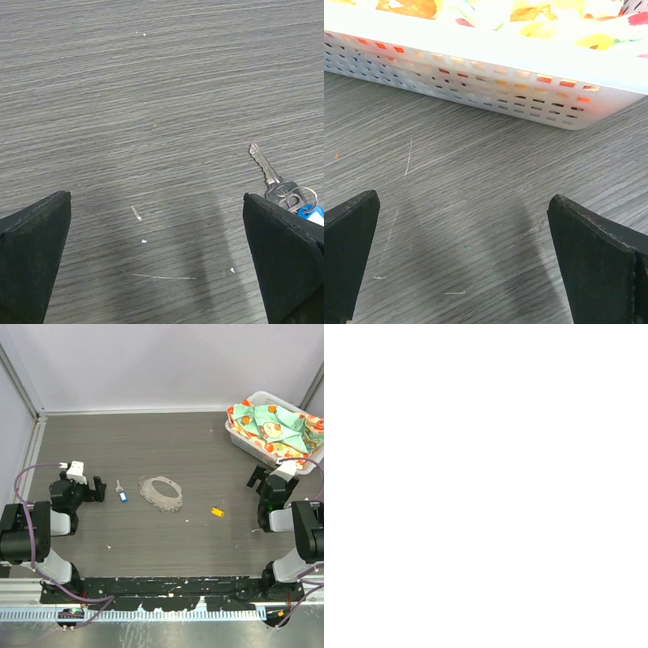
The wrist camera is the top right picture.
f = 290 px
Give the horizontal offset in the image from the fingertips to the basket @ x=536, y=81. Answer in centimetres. 3.6 to the right
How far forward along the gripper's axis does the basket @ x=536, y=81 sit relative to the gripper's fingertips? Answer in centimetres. 3.8
